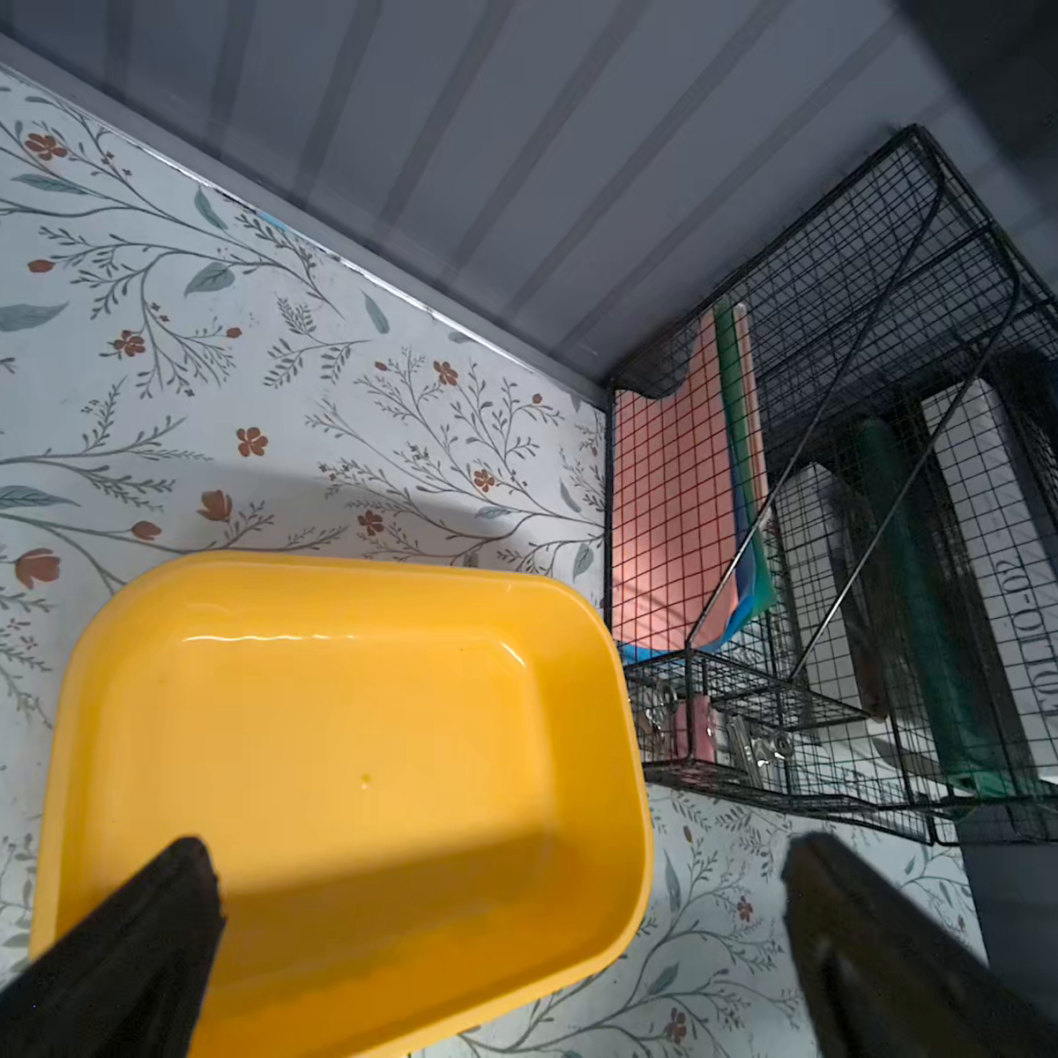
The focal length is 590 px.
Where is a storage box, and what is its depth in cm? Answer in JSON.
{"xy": [346, 734], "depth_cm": 28.1}
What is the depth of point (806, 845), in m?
0.089
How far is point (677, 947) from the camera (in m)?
0.354
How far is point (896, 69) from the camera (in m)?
0.318
